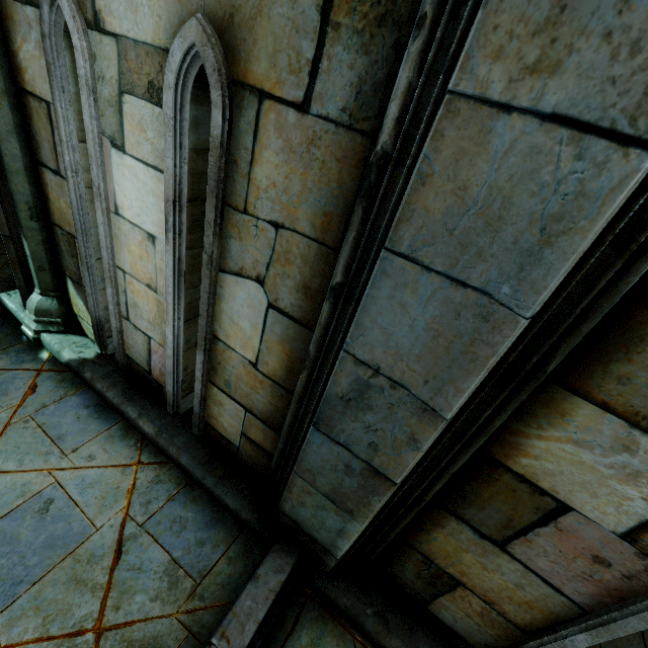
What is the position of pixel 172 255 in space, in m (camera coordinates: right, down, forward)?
(-0.88, -0.40, 1.88)

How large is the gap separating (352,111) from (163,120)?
959mm

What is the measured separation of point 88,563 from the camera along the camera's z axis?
76.7 inches

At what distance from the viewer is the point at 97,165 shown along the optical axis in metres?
1.92

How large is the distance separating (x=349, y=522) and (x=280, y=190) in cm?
170

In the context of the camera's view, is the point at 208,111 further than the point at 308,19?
Yes

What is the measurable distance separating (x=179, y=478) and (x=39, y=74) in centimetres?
278

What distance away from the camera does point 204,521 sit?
2279mm

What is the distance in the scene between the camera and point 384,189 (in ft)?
3.67

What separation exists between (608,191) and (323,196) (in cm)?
89

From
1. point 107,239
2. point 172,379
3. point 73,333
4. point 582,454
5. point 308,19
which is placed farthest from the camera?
point 73,333

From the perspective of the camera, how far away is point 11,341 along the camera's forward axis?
3.01m

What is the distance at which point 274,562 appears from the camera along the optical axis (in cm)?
207

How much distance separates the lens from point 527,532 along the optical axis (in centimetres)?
142

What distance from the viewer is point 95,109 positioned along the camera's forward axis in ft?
5.80

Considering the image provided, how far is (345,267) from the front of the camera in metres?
1.34

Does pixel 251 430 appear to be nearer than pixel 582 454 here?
No

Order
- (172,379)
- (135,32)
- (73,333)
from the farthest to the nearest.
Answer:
1. (73,333)
2. (172,379)
3. (135,32)

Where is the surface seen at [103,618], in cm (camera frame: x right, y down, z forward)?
(-122, 162, 179)

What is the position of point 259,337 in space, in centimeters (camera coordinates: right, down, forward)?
(-36, 8, 183)

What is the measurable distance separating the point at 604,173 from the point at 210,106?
1.60m

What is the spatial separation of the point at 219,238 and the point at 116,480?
1.95 m

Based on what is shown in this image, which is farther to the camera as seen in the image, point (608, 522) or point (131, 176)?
point (131, 176)
